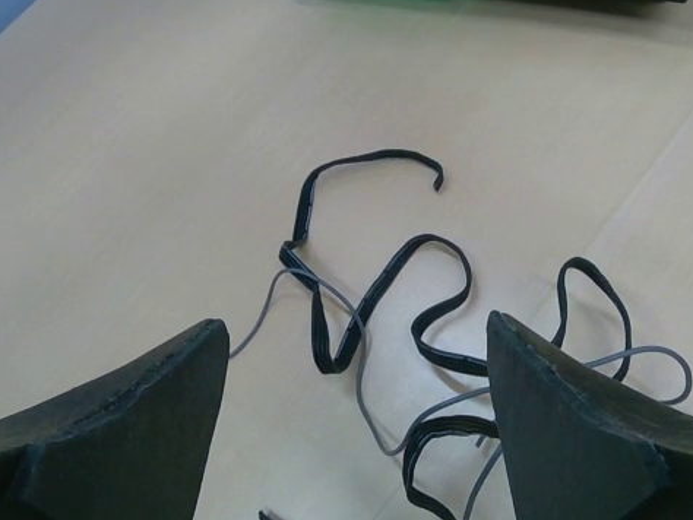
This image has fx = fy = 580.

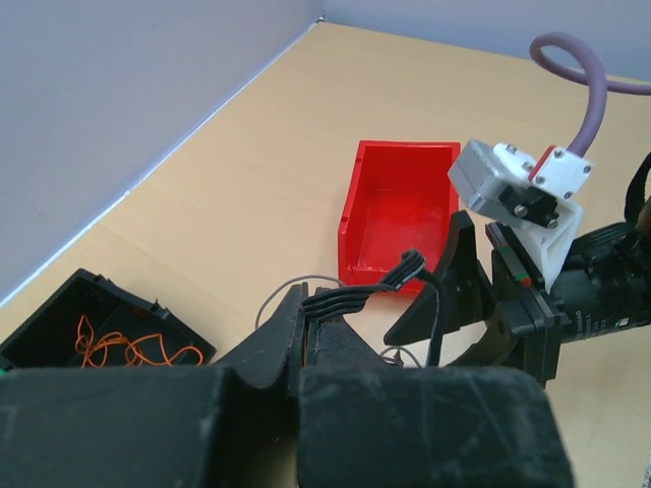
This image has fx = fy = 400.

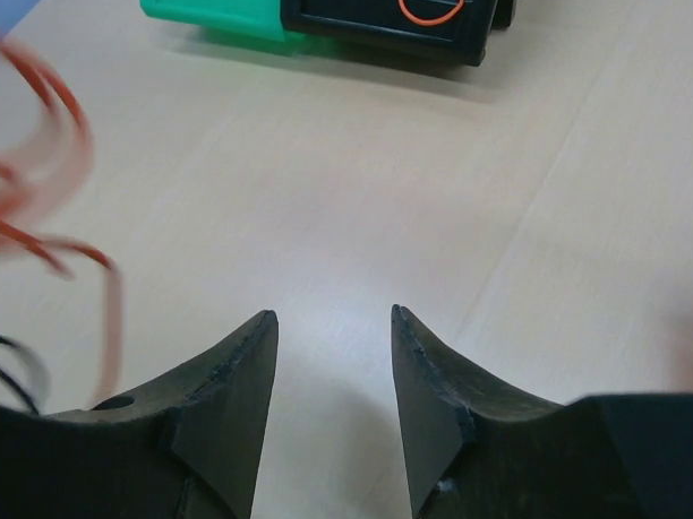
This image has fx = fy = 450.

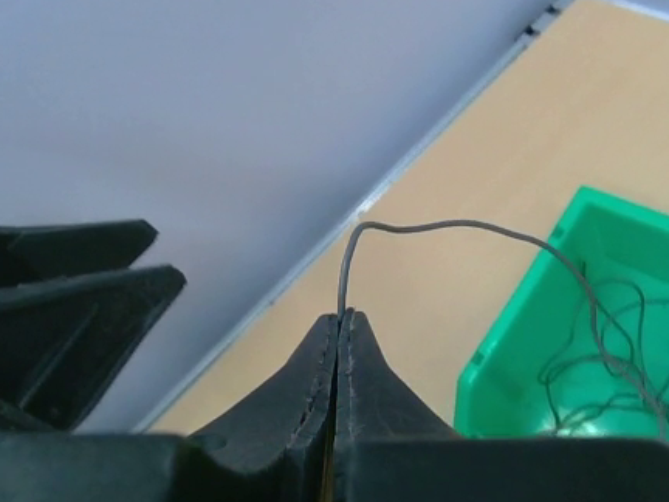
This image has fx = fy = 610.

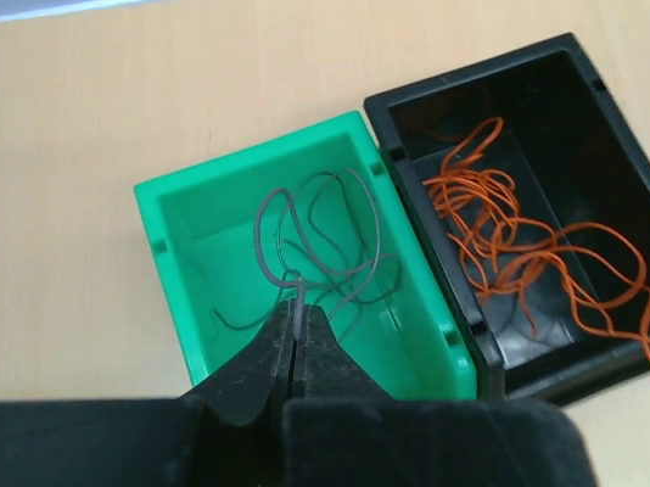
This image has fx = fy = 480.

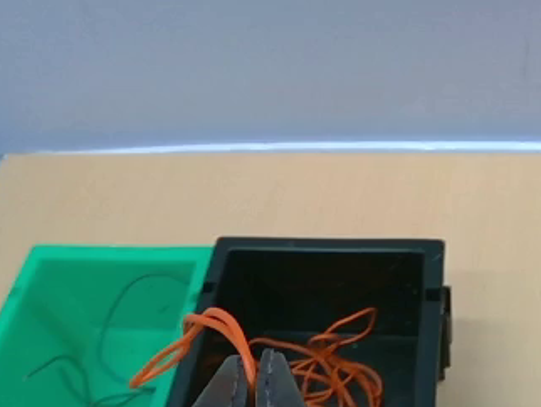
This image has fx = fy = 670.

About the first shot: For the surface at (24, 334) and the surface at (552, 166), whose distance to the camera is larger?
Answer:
The surface at (24, 334)
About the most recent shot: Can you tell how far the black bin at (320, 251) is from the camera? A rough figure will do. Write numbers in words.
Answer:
Three hundred thirty-three millimetres
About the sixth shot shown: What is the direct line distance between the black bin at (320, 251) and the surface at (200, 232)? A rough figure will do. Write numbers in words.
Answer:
One hundred sixty-nine millimetres
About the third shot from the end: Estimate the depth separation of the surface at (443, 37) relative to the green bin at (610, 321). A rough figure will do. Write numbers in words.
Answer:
One hundred fifty-eight millimetres
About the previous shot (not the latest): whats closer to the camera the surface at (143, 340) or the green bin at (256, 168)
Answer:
The green bin at (256, 168)
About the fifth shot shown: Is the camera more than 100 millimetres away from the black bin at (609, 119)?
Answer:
Yes
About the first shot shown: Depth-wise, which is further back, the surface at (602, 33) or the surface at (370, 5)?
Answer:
The surface at (370, 5)
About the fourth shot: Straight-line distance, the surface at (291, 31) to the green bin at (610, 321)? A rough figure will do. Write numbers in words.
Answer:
Three hundred twenty millimetres
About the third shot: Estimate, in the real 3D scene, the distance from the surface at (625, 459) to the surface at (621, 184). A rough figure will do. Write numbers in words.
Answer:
Two hundred six millimetres
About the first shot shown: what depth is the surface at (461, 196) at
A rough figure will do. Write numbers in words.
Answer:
Two hundred seventy-one millimetres
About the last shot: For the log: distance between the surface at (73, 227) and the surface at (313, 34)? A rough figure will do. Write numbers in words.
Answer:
Two hundred forty millimetres
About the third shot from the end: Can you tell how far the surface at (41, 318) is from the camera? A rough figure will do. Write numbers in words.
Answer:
Two hundred thirty-seven millimetres
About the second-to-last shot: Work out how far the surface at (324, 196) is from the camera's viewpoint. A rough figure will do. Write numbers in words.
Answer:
Two hundred ninety-nine millimetres
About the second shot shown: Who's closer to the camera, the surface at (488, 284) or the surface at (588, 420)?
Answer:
The surface at (488, 284)
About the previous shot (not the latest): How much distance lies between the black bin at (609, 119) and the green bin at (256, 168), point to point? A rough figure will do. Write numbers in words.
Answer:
One hundred seventy-seven millimetres
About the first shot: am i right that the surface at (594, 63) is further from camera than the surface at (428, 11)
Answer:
No
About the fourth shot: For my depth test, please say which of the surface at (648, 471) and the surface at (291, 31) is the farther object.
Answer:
The surface at (291, 31)
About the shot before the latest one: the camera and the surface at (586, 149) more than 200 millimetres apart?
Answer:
Yes
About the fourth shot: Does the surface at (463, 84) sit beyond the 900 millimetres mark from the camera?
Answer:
No
